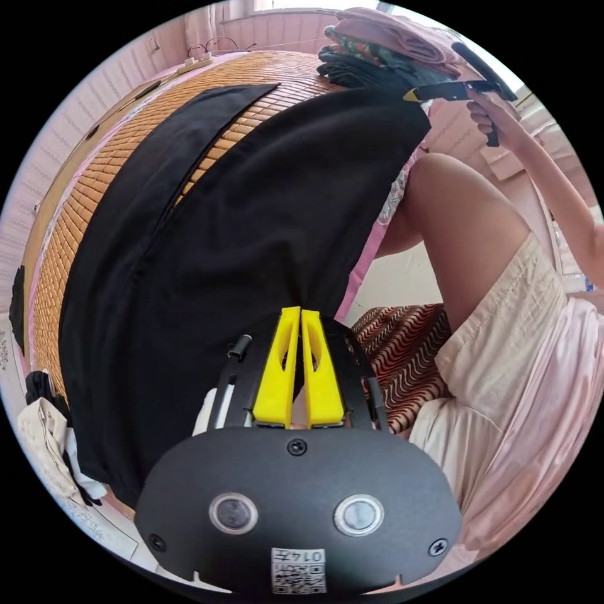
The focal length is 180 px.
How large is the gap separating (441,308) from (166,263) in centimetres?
51.1

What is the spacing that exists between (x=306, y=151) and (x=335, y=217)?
0.371ft

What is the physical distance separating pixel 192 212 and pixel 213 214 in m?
0.03

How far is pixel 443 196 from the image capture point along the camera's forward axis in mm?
190

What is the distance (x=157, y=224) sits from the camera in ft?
0.63

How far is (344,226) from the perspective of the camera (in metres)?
0.21

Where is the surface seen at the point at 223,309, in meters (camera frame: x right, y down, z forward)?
(-0.092, 0.002, 0.190)

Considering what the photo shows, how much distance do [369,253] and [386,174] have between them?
147 millimetres

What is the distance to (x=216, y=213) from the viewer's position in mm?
190

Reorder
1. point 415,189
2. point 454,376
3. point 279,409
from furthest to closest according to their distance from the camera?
point 415,189, point 454,376, point 279,409

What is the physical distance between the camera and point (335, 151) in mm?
200

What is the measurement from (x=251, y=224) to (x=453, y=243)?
0.28 meters

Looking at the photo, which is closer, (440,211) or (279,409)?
(279,409)

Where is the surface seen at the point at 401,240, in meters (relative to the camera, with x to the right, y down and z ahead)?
(0.245, -0.170, 0.387)

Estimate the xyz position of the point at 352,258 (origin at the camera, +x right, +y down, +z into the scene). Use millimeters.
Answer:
(63, -63, 216)

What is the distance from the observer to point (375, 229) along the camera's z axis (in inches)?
9.13

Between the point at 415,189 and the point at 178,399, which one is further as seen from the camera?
the point at 415,189

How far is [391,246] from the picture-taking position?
0.42m

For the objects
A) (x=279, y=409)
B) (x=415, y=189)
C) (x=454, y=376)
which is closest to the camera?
(x=279, y=409)

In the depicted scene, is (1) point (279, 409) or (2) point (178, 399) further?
(2) point (178, 399)

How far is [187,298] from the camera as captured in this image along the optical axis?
18.6 cm

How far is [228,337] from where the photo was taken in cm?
18.9

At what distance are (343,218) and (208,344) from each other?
9.00 inches
